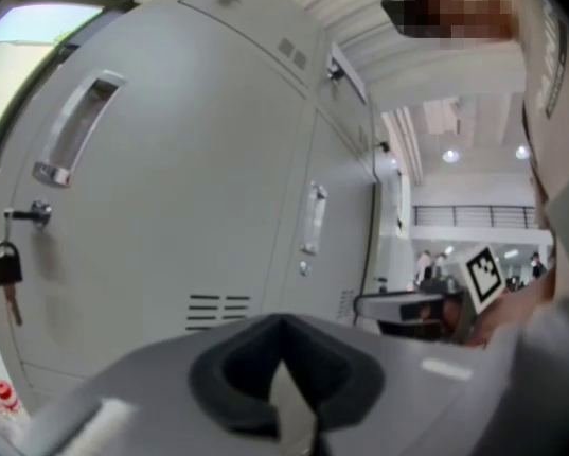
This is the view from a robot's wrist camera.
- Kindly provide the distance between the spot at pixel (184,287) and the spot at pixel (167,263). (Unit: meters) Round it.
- 0.03 m
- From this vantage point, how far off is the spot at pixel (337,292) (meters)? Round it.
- It's 0.30 m away.
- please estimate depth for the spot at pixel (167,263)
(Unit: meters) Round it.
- Maybe 0.11 m.
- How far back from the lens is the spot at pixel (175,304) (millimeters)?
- About 116 mm.
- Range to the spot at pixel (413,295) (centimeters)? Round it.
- Looks like 16 cm.
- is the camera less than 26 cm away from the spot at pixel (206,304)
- yes
